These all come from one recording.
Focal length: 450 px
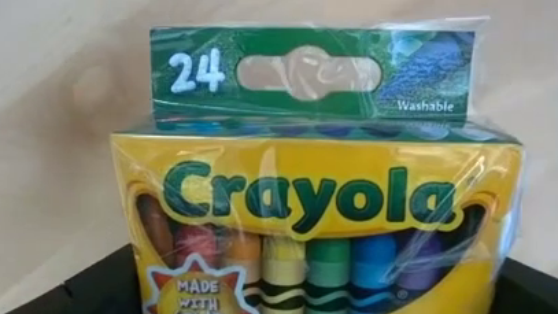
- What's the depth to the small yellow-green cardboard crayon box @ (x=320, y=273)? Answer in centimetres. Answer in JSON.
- {"estimate_cm": 7.8}
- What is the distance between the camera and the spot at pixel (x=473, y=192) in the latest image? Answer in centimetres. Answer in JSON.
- {"estimate_cm": 7.6}
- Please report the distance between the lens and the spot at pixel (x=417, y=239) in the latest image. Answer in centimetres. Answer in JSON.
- {"estimate_cm": 7.7}
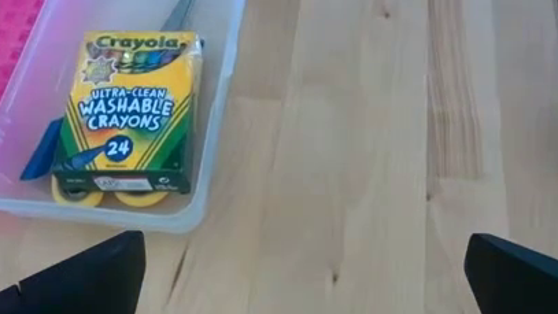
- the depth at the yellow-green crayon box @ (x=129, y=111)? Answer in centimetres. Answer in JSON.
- {"estimate_cm": 24.8}
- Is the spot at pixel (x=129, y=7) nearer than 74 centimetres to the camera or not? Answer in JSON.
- {"estimate": true}
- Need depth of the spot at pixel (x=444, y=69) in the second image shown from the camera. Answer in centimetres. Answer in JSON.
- {"estimate_cm": 31.3}
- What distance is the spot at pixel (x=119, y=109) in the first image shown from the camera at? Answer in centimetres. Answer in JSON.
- {"estimate_cm": 14.1}
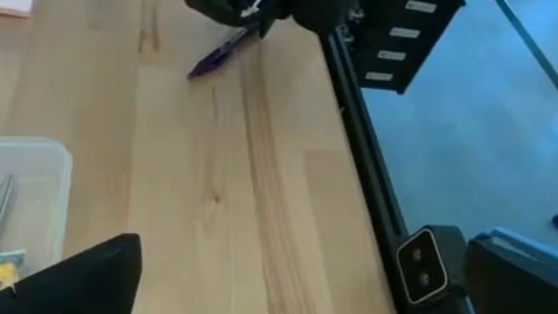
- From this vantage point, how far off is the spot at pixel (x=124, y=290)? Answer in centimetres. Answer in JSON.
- {"estimate_cm": 9.5}
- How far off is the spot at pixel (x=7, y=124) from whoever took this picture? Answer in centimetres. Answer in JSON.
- {"estimate_cm": 33.3}
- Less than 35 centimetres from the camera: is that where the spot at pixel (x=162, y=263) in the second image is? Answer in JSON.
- {"estimate": true}
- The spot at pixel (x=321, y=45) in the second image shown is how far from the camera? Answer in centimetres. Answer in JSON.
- {"estimate_cm": 32.4}
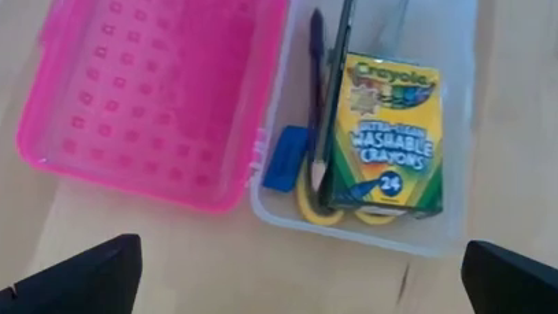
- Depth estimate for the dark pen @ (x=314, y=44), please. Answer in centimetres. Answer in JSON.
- {"estimate_cm": 33.1}
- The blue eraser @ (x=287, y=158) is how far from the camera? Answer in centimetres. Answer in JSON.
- {"estimate_cm": 30.1}
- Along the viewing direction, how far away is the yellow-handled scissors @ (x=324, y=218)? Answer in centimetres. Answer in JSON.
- {"estimate_cm": 29.4}
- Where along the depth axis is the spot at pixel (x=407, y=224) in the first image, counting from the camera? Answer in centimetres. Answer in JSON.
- {"estimate_cm": 7.7}
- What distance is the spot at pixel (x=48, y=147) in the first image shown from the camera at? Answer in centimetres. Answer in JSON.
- {"estimate_cm": 13.8}
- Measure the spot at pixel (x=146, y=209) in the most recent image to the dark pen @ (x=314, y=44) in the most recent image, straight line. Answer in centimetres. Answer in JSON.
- {"estimate_cm": 16.8}
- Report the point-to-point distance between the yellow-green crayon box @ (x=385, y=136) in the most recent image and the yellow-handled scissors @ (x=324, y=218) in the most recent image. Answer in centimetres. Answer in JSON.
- {"estimate_cm": 6.6}
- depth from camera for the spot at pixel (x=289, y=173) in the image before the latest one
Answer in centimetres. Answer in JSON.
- {"estimate_cm": 37.3}
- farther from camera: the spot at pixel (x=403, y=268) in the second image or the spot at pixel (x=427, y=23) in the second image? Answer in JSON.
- {"estimate": "spot at pixel (x=427, y=23) in the second image"}
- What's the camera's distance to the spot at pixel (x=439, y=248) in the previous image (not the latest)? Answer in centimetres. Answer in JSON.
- {"estimate_cm": 29.1}
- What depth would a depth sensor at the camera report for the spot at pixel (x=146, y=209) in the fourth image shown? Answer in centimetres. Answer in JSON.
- {"estimate_cm": 28.8}
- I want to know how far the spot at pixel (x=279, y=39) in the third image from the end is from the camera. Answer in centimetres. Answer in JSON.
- {"estimate_cm": 32.7}
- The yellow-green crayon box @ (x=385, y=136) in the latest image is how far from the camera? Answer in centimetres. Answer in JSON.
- {"estimate_cm": 28.4}
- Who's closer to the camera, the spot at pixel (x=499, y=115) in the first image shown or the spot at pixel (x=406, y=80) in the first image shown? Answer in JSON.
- {"estimate": "spot at pixel (x=406, y=80) in the first image shown"}
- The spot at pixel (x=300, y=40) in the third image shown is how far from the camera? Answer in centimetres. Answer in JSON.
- {"estimate_cm": 49.1}
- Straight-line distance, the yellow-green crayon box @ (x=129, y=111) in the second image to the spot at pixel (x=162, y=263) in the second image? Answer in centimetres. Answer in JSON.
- {"estimate_cm": 8.8}
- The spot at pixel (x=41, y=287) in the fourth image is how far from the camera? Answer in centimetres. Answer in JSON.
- {"estimate_cm": 7.4}
